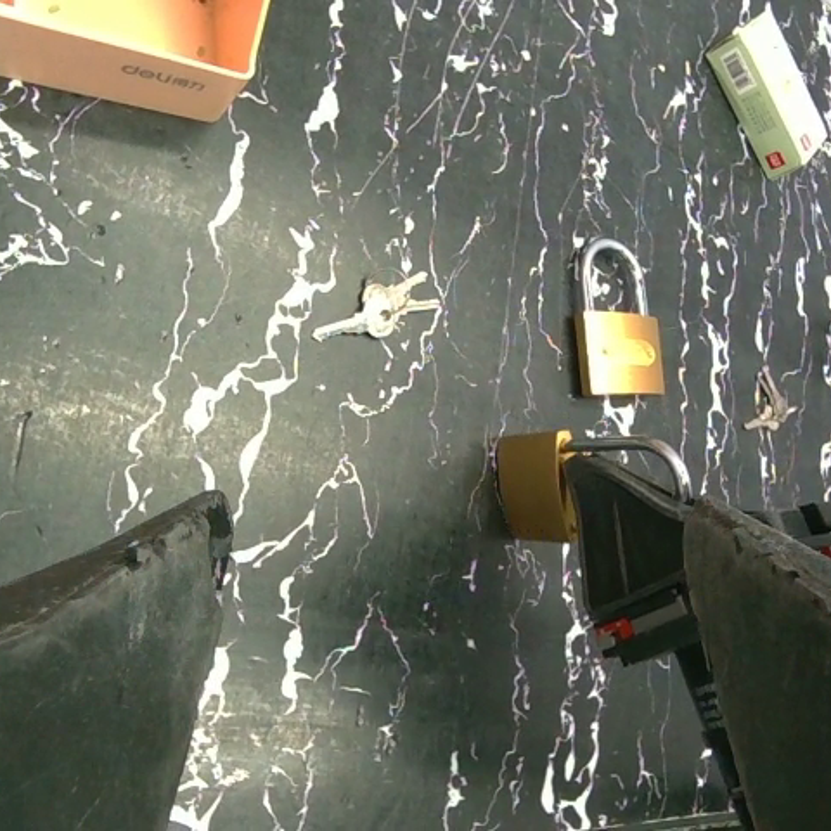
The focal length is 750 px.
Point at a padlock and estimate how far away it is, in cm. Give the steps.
Pixel: (618, 336)
Edge pixels: (606, 239), (624, 394)
Size in pixels = sqrt((624 - 606)^2 + (394 - 239)^2) = 156 px
True size: about 10.0 cm
Depth = focal length * true size / size in pixels = 750 * 10.0 / 156 = 48.1 cm
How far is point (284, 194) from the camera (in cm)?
35.0
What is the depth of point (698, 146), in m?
0.555
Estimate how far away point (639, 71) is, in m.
0.522
